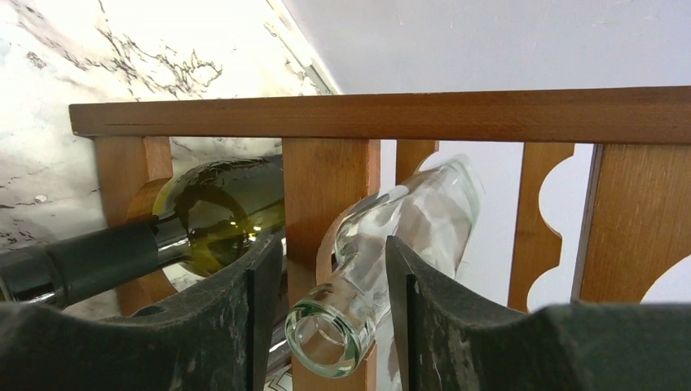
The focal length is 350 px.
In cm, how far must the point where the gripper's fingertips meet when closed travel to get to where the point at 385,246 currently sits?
2.4

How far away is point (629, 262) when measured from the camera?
0.107 meters

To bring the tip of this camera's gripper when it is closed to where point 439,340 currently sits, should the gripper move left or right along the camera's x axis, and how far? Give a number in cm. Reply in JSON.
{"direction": "right", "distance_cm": 2.2}

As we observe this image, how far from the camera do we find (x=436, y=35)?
36.6 centimetres

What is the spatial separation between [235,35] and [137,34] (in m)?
0.094

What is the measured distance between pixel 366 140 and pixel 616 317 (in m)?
0.102

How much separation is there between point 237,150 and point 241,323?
0.747ft

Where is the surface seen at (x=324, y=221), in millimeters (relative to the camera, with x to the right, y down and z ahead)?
(-9, 10, 142)

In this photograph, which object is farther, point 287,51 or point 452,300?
point 287,51

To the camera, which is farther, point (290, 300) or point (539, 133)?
point (290, 300)

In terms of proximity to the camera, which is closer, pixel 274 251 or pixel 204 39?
pixel 274 251

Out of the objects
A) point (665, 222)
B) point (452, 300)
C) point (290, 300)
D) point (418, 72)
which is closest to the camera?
point (452, 300)

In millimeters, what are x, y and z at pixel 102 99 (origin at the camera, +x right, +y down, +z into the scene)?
(-131, -52, 186)

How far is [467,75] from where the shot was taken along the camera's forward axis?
41.8cm

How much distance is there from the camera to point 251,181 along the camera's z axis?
8.56 inches

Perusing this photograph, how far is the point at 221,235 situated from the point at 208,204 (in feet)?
0.061

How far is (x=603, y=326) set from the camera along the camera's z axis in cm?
3.3

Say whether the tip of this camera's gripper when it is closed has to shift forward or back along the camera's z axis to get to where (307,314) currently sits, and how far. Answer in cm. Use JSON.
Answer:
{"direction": "back", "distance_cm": 3.4}

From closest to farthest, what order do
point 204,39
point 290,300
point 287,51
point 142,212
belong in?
point 290,300 < point 142,212 < point 204,39 < point 287,51

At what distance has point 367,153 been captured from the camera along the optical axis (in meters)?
0.129

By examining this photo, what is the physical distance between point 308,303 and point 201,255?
105mm

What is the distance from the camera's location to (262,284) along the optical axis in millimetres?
112

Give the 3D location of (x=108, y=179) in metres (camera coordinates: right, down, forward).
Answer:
(-0.124, -0.009, 0.181)

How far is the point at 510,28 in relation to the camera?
0.332m

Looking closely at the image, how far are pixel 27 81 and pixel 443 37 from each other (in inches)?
13.41

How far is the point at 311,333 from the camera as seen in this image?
118 millimetres

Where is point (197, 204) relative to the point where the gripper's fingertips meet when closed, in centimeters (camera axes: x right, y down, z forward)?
(-7.7, -1.5, 4.6)
